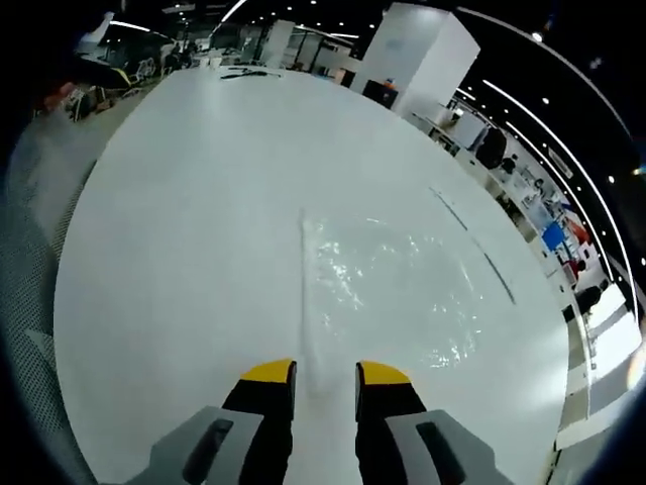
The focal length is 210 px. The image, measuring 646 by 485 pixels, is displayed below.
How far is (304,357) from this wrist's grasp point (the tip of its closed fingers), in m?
0.025

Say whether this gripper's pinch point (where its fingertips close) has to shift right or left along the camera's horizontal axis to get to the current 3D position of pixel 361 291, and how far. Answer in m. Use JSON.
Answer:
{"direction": "right", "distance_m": 0.020}

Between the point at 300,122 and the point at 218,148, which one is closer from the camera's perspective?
the point at 218,148

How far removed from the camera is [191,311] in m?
0.118

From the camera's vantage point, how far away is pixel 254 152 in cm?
24.6

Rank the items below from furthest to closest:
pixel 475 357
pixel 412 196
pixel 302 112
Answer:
pixel 302 112 > pixel 412 196 > pixel 475 357

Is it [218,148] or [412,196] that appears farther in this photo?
[412,196]

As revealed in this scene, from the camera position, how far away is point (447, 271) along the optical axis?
232 millimetres

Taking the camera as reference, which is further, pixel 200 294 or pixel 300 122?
pixel 300 122

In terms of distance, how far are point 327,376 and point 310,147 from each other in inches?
12.14

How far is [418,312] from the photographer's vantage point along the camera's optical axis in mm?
180

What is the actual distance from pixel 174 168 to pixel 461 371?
1.235 feet

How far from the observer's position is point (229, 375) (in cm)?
10.5

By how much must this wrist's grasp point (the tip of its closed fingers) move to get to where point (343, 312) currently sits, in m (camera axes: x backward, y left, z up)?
(-0.029, -0.004, 0.016)

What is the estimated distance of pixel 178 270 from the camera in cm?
13.0

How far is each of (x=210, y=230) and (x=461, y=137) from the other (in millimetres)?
2581

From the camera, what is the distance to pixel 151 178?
167 millimetres

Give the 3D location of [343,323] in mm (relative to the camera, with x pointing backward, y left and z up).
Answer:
(-151, -15, -47)

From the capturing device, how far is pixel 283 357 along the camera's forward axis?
0.123m

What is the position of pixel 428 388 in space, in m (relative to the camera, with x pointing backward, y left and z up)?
(-0.137, -0.086, -0.106)

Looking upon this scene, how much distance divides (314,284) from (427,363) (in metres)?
0.119

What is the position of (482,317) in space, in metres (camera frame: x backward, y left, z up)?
(-0.209, -0.203, -0.074)

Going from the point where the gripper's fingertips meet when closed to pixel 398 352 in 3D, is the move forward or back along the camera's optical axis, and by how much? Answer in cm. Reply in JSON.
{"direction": "forward", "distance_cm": 2.3}

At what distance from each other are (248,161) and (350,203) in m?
0.135

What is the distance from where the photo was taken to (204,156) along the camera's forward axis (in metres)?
0.213

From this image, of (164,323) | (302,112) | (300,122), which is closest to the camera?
(164,323)

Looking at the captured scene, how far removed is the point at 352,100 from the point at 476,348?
3.289 ft
